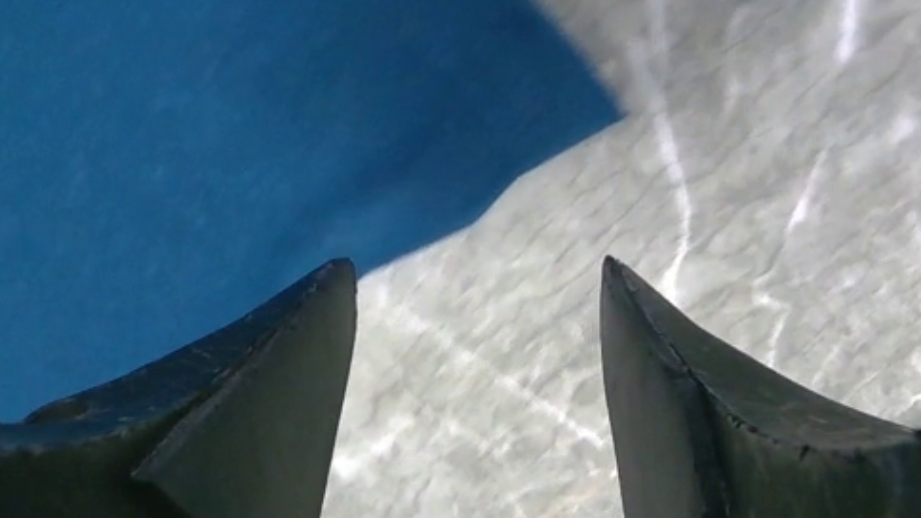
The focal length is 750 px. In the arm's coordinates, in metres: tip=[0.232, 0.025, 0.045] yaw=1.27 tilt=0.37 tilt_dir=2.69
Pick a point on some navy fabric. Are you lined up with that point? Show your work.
Navy fabric: at (202, 54)
Where the gripper would land: (473, 189)
Gap right in the image ≈ -0.057 m
Gap up in the image ≈ 0.036 m
Image right, in the arm's axes = (cos(yaw), sin(yaw)) = (cos(1.27), sin(1.27)) = (0.296, 0.955)
Image up, in the arm's axes = (-sin(yaw), cos(yaw)) = (-0.955, 0.296)
Move = gap right × image right + gap up × image up = -0.057 × (0.296, 0.955) + 0.036 × (-0.955, 0.296) = (-0.051, -0.044) m
Goal = tip + move = (0.232, 0.025) + (-0.051, -0.044) = (0.181, -0.019) m
Distance to move = √((-0.051)² + (-0.044)²) = 0.067 m
Lined up (within 0.02 m)? 0.067 ≥ 0.02, so no
